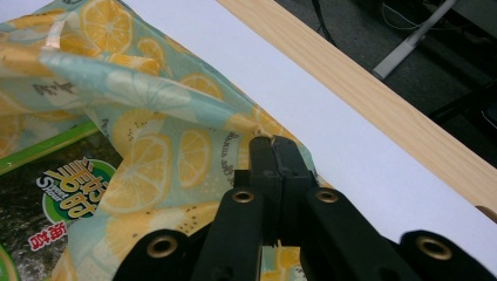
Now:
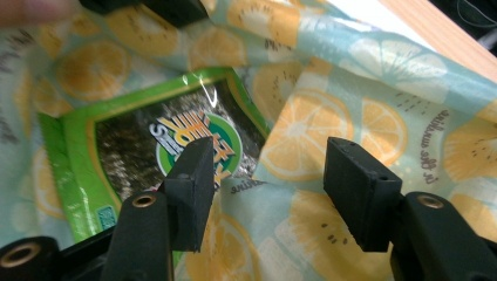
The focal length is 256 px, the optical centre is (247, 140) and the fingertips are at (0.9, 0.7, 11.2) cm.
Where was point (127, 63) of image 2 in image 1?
[19, 124]
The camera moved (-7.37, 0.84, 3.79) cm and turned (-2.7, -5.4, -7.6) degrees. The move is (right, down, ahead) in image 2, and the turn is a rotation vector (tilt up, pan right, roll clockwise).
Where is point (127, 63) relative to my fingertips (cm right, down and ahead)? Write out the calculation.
Same point in image 1: (19, 124)
Lens distortion: small
With the camera's turn undone = (19, 124) rotated by (2.7, 5.4, 7.6) degrees = (62, 87)
Parallax in x = 62 − 127 = -65 px
Pixels from centre = 62 − 247 = -185 px
Depth = (focal length × move right − pixels from centre × move ahead) / parallax = (256 × (-7.37) − (-185) × 3.79) / (-65) = (-1886.72 − (-701.15)) / (-65) = -1185.57 / (-65) = 18.2 cm
Right of the camera = (x − centre x) × depth / focal length = (127 − 247) × 18.2 / 256 = -8.5 cm
Down from the camera = (y − centre y) × depth / focal length = (63 − 140) × 18.2 / 256 = -5.5 cm
Offset = (right, down, depth) − fingertips = (-8.5, -5.5, 18.2) − (0.9, 0.7, 11.2) = (-9.4, -6.2, 7.0) cm
Is that point where the fingertips would close? no
